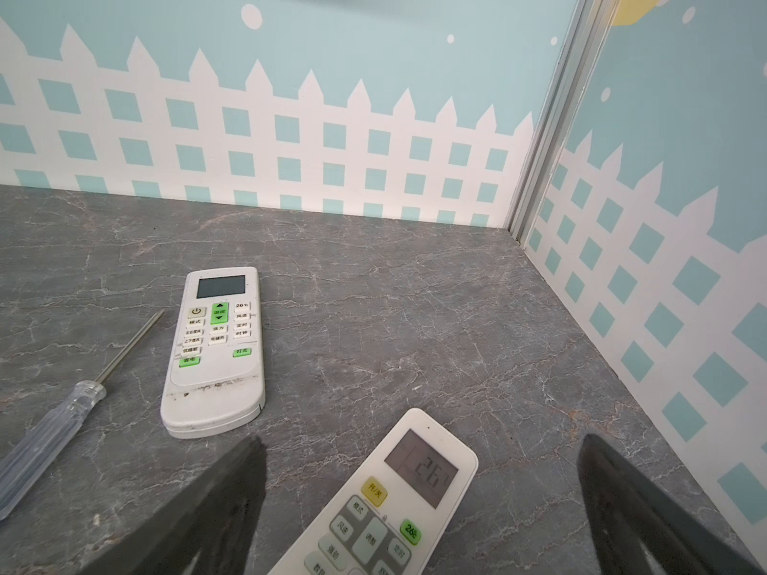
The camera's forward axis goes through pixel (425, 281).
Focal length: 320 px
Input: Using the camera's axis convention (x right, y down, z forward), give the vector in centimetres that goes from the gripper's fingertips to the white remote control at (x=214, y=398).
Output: [-12.8, 2.2, 10.7]
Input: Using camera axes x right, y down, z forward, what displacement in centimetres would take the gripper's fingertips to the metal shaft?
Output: [-21.0, 0.8, 12.5]
